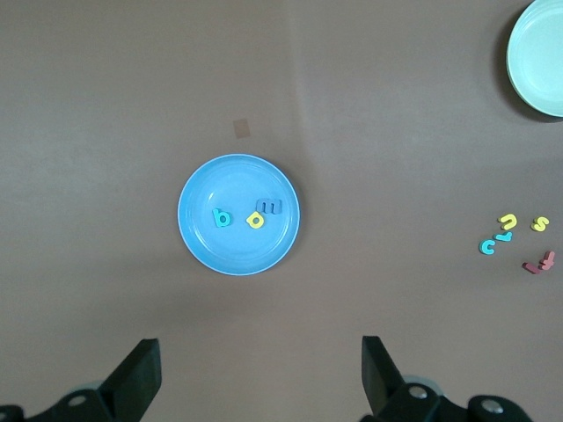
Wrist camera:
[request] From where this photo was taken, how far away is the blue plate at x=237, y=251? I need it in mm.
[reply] 576 mm from the camera.
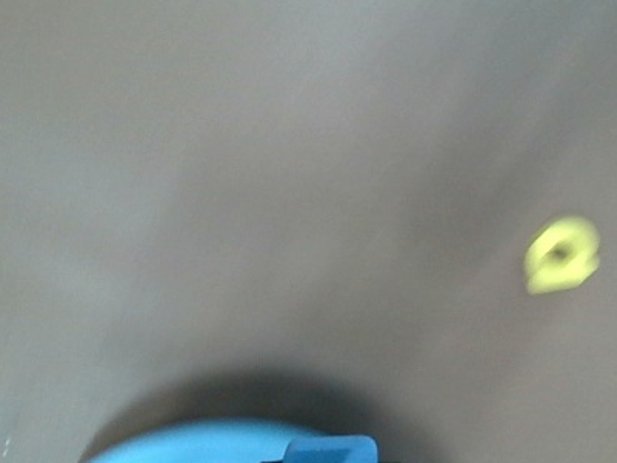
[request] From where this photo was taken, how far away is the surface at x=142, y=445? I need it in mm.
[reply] 244 mm from the camera.
